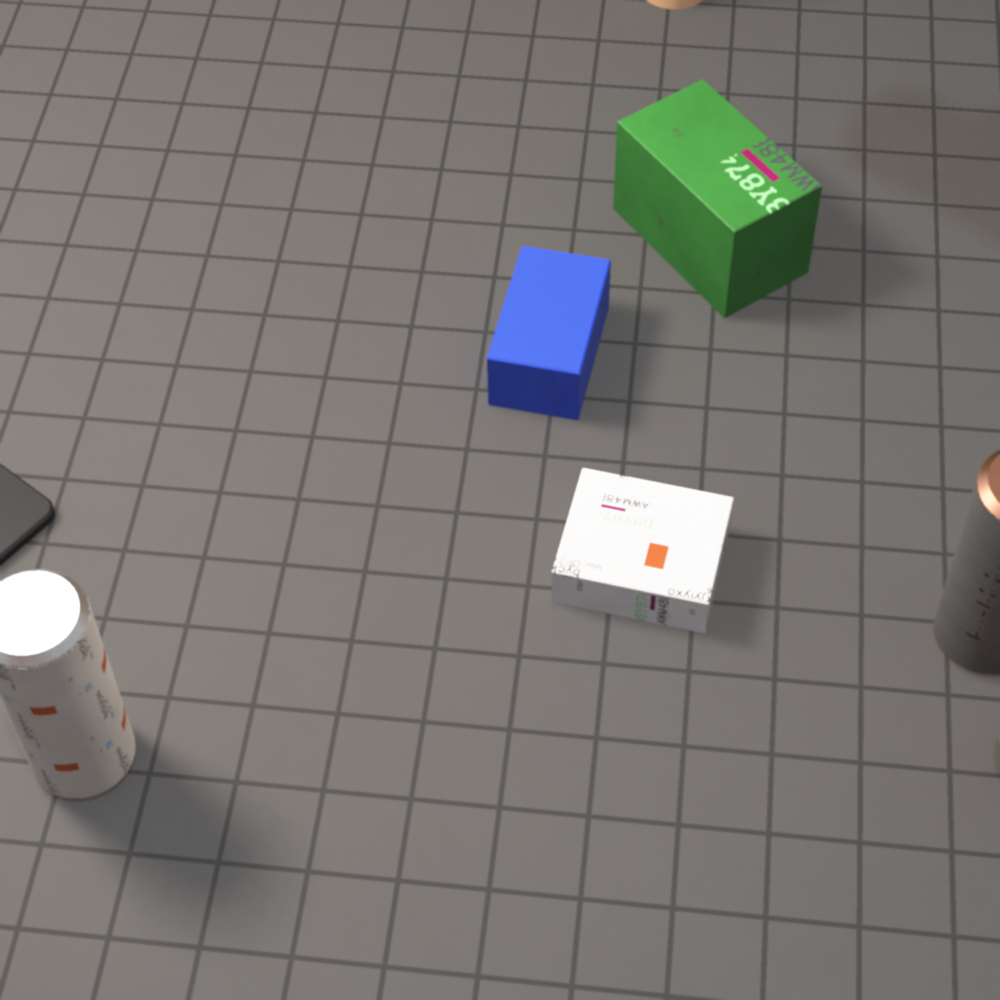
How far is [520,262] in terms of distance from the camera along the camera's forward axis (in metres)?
1.127

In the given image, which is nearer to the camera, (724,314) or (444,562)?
(444,562)

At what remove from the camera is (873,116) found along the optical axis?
1258 millimetres

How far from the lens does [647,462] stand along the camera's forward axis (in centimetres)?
109.3

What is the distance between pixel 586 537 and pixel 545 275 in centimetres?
17.8

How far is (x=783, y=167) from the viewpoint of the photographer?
112.6cm

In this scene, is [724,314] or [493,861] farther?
[724,314]

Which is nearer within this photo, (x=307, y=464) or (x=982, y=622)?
(x=982, y=622)

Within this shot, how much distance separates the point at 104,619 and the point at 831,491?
40.4cm

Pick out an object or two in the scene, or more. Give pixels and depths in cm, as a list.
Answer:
- box (715, 197): 111.2 cm
- can (61, 686): 88.6 cm

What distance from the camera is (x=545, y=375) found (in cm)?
108.5

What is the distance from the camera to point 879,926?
925mm

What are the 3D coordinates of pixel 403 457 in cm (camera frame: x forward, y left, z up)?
(109.8, 5.5, 2.4)

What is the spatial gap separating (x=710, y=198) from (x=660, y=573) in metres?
0.237

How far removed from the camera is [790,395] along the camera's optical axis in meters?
1.120

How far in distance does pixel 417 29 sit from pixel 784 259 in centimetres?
33.1

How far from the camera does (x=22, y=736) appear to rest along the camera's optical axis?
928 millimetres

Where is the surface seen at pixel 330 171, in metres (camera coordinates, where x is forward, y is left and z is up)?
(1.236, 0.108, 0.210)
